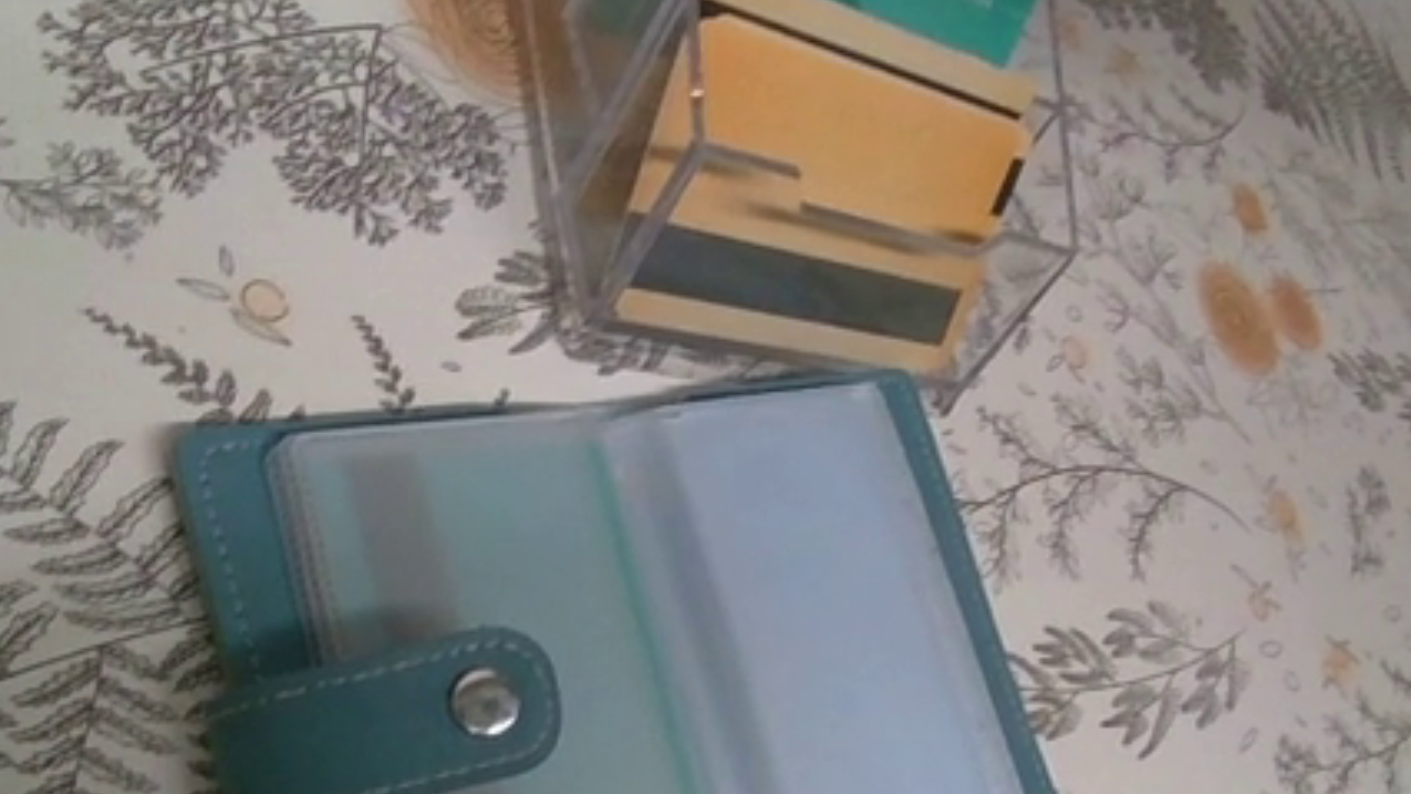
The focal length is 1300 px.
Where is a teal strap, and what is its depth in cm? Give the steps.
Location: (330, 745)
Edge pixels: (221, 774), (554, 680)
Size in pixels = sqrt((554 - 221)^2 + (774 - 680)^2) = 346 px
Actual size: about 4.7 cm
Distance from the camera = focal length * actual size / size in pixels = 1300 * 4.7 / 346 = 17.7 cm
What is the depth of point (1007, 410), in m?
0.32
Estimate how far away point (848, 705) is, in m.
0.24
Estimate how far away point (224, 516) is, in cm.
18.9
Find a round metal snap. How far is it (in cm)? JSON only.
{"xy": [486, 705], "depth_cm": 18.1}
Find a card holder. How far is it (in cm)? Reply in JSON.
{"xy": [758, 732], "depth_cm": 22.7}
